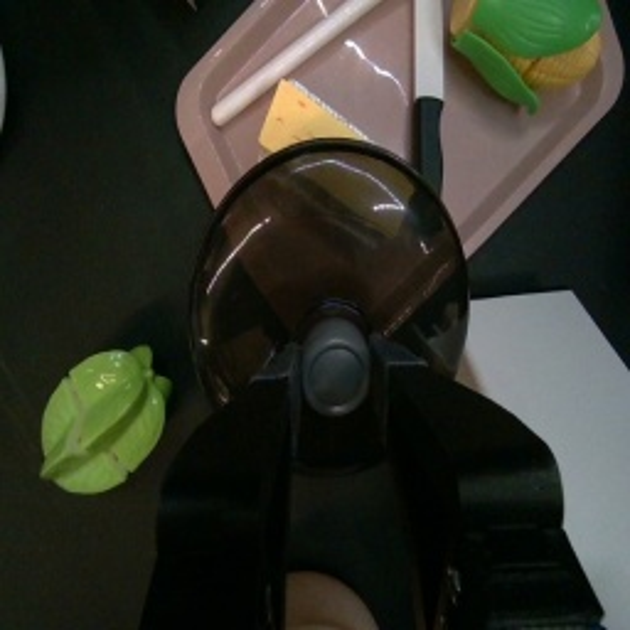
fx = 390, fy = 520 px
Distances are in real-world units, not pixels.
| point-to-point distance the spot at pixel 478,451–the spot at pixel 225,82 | 9 in. |
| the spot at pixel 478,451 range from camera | 3 in. |
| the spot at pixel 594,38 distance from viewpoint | 9 in. |
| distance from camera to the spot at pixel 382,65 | 10 in. |
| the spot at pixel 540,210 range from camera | 10 in. |
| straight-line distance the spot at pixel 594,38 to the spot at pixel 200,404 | 11 in. |
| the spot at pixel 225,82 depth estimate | 10 in. |
